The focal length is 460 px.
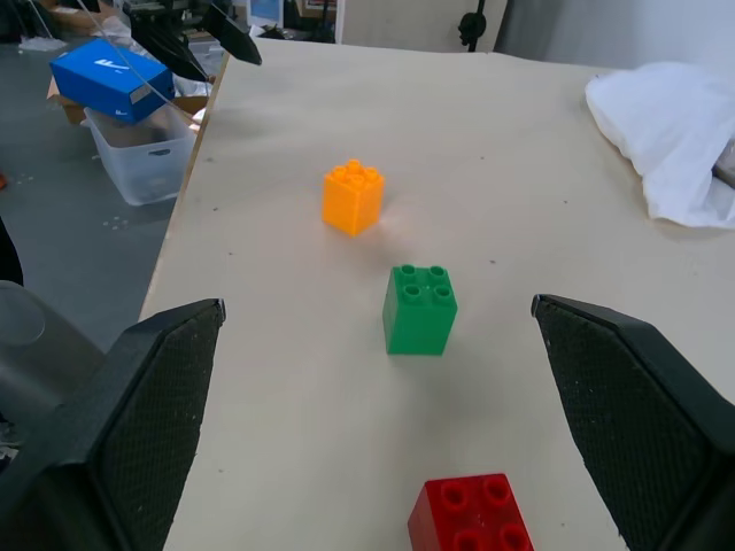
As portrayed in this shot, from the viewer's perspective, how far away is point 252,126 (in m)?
0.436

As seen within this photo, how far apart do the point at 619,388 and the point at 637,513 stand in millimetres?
18

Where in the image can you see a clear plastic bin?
[145,154]

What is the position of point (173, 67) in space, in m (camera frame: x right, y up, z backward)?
(-0.166, 0.184, -0.404)

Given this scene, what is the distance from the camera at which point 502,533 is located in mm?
144

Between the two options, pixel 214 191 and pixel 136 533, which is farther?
pixel 214 191

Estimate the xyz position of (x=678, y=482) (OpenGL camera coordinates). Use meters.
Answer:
(0.043, -0.028, -0.060)

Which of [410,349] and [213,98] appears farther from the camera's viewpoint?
[213,98]

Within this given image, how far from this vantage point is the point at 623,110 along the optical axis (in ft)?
1.640

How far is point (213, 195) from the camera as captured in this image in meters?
0.342

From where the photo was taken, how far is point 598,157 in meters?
0.468

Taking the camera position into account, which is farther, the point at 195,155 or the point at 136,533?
the point at 195,155

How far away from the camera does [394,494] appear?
0.614 ft

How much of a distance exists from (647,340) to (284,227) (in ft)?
0.891

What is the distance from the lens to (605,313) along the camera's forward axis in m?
0.082

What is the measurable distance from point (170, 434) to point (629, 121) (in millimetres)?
549

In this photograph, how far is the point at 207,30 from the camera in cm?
43.0

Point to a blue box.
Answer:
(110, 79)

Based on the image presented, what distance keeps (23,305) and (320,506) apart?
34.8cm
